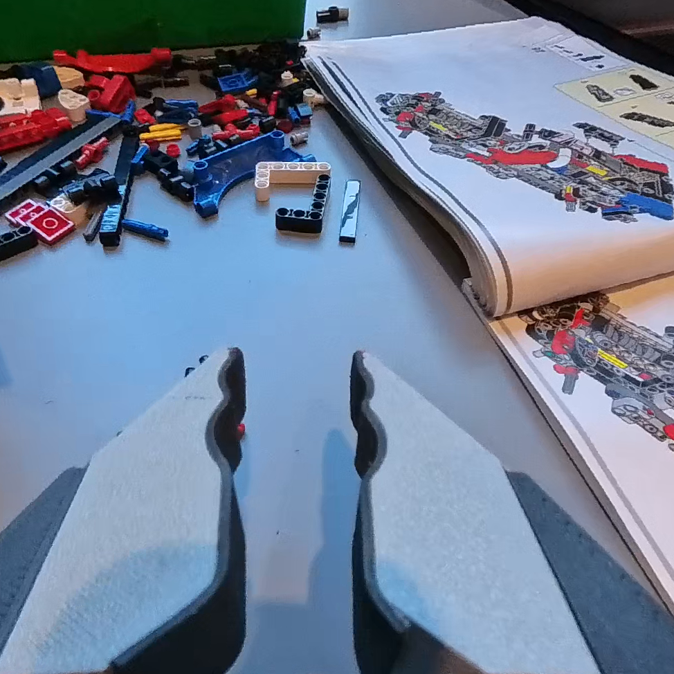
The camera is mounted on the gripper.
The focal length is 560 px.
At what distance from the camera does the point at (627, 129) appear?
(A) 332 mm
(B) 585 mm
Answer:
A
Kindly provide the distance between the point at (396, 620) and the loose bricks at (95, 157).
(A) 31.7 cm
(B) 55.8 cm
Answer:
A
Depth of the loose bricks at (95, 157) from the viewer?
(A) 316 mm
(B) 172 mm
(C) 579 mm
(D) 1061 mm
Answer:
A
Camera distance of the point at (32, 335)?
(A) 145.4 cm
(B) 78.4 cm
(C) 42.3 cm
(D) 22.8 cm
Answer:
D
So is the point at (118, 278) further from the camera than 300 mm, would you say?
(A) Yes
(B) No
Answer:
B
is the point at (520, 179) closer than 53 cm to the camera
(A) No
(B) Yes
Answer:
B
